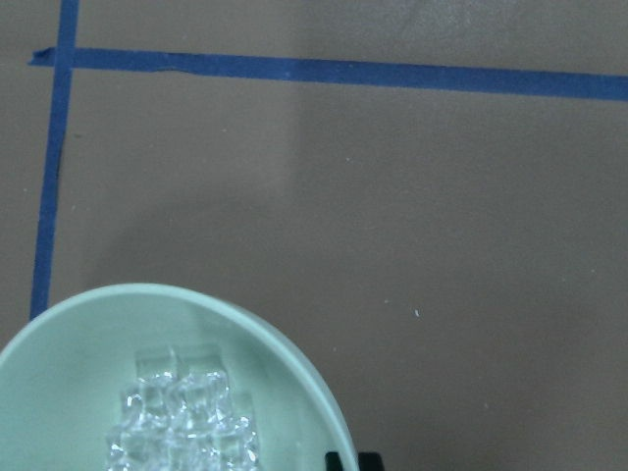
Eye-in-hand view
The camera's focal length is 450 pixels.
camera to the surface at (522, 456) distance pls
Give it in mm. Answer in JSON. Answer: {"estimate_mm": 191}
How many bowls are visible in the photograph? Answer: One bowl.
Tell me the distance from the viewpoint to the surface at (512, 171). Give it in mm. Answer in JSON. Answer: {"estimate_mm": 190}
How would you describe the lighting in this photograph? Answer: The lighting is rather dim and muted.
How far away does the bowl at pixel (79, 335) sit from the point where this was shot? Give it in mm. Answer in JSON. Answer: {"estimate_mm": 185}
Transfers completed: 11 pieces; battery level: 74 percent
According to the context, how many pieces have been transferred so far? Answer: A total of 11 pieces have been transferred so far.
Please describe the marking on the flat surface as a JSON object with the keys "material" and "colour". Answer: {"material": "tape", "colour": "blue"}
